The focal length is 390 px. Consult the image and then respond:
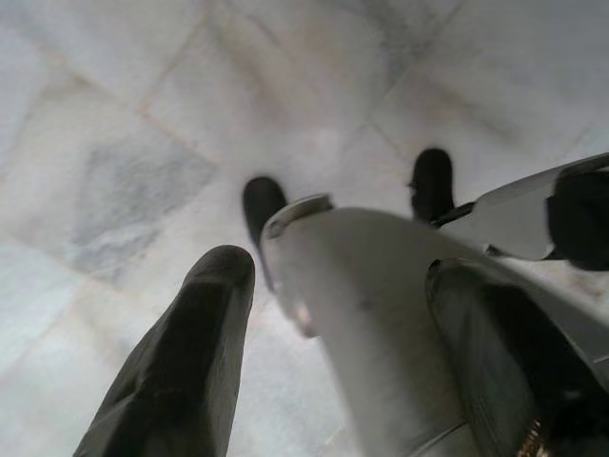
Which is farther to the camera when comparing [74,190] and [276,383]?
[276,383]

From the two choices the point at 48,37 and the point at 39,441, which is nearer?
the point at 48,37

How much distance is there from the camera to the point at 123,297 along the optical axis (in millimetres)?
601

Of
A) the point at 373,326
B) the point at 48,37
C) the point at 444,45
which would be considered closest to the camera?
the point at 373,326

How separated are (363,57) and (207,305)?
1.987 ft

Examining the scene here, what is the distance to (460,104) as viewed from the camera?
64.0 cm

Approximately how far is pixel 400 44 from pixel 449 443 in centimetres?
63.0

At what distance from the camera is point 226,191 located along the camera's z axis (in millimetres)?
597

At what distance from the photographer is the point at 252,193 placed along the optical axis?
0.591 meters

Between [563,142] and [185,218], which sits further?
[563,142]

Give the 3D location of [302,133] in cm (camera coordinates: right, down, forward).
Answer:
(-2.0, -14.9, 60.2)

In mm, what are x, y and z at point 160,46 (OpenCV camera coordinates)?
(-221, -261, 544)

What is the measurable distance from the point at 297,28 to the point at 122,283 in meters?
0.472

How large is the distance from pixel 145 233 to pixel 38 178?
165 mm

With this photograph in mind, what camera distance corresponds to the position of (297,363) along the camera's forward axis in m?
0.672

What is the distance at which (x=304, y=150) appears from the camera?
23.90 inches

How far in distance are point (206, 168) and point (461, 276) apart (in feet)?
1.793

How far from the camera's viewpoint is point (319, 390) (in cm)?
69.1

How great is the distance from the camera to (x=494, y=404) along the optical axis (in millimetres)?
70

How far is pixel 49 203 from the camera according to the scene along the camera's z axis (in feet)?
1.826

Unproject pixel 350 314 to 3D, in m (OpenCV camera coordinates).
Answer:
(0.011, 0.026, 0.119)

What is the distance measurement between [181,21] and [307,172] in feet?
0.926

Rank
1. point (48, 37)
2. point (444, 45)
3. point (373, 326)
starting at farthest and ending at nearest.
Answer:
point (444, 45) > point (48, 37) > point (373, 326)
